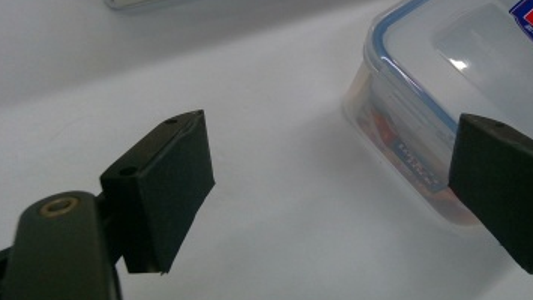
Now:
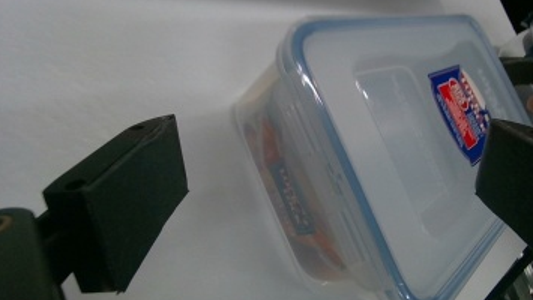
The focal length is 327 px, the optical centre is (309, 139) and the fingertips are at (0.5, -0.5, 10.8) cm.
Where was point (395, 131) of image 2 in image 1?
[491, 79]
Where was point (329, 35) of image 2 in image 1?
[402, 21]
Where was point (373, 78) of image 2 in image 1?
[453, 41]
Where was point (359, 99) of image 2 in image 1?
[448, 67]
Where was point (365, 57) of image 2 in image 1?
[440, 26]
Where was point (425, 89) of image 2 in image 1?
[510, 26]
